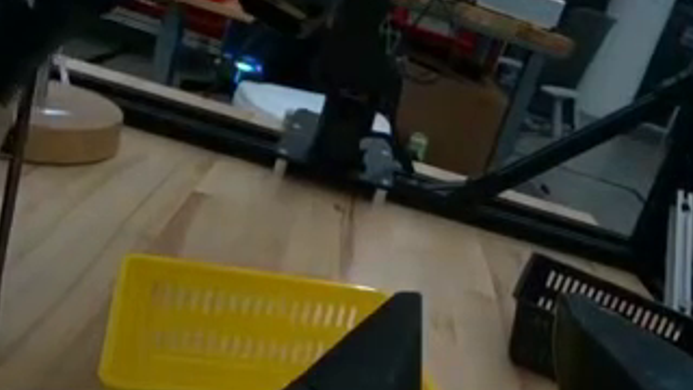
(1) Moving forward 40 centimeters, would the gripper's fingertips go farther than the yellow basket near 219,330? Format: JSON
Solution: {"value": true}
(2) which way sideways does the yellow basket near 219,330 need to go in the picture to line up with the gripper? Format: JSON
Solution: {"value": "right"}
